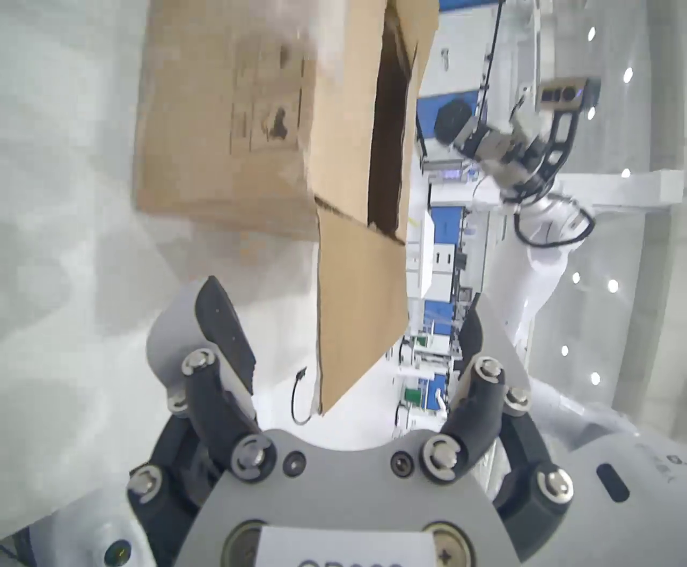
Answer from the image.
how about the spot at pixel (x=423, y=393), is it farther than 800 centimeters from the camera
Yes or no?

No.

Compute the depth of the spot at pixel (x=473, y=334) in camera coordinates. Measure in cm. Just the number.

10.2

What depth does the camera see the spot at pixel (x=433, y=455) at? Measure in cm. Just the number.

5.8

